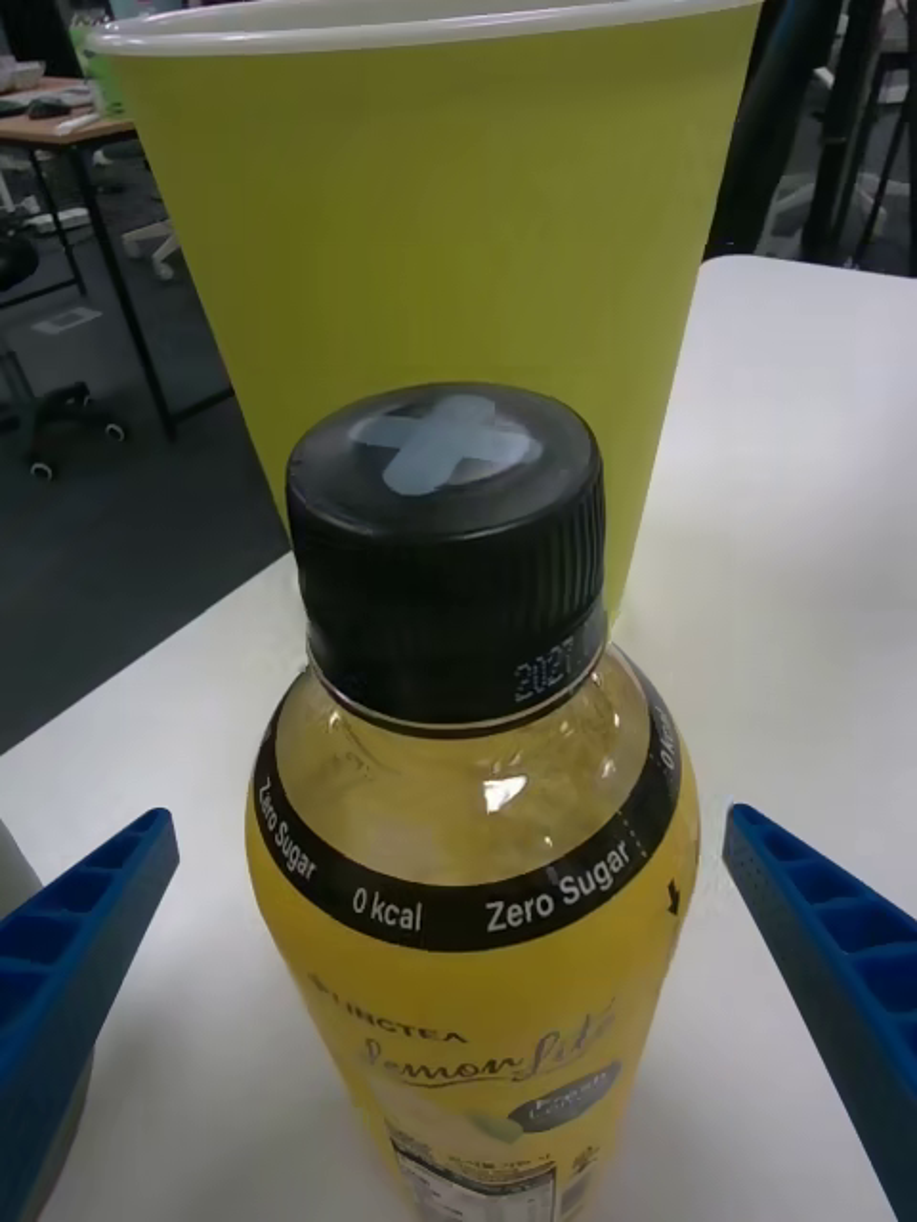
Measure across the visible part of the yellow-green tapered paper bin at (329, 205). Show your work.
Real span: about 17.0 cm
Opposite edges: (160, 184), (688, 307)
Span in the image = sqrt((688 - 160)^2 + (307 - 184)^2) = 542 px
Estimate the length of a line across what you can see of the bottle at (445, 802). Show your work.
Real span: about 5.6 cm
Opposite edges: (249, 802), (696, 802)
Span in the image = 696 - 249 = 447 px
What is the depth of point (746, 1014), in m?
0.22
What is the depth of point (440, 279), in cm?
19.9
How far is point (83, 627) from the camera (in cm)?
145.9
